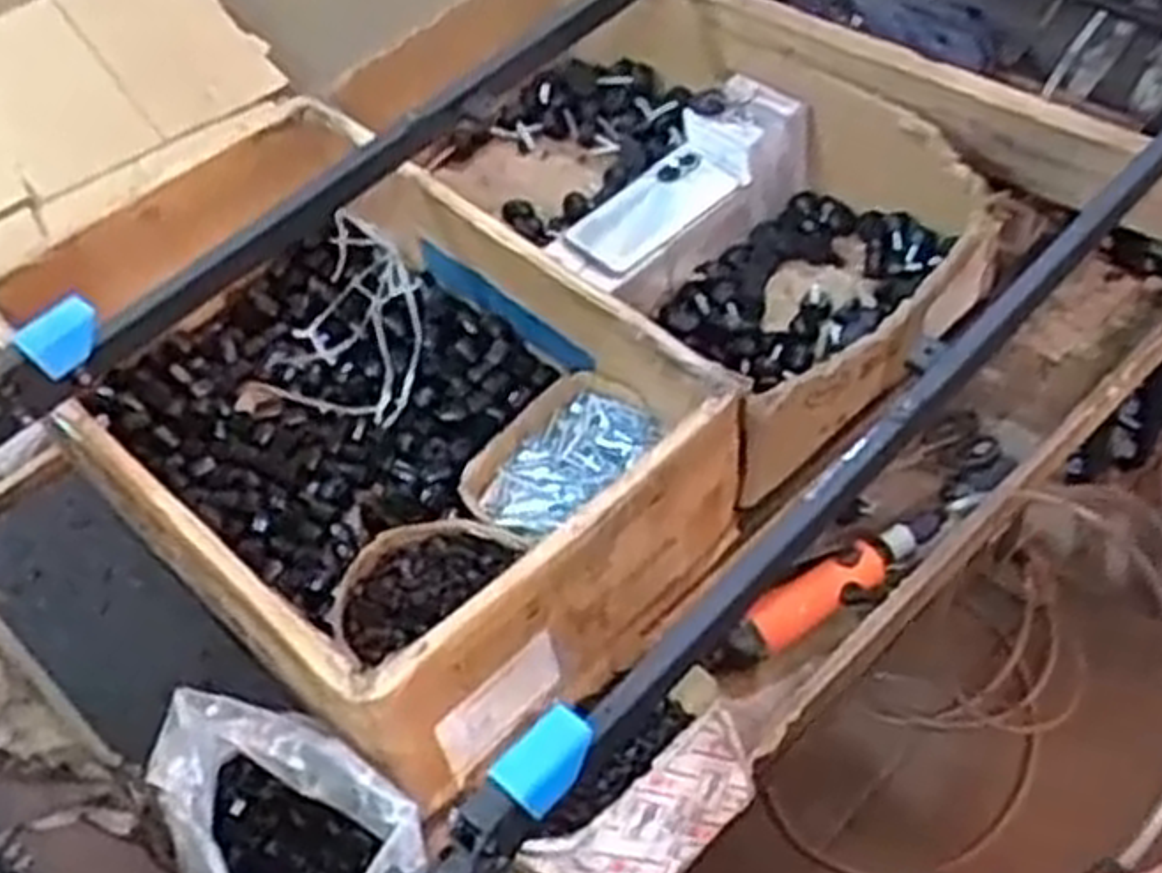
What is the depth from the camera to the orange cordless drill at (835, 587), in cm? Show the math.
Edges: (726, 653), (943, 515)
Actual size parallel to the image plane ≈ 20.2 cm
Size in the image = √((943 - 726)² + (653 - 515)²) = 257 px
Focal length ≈ 1340 px
Distance from the camera = focal length · actual size / size in the image = 1340 · 20.2 / 257 = 105.3 cm
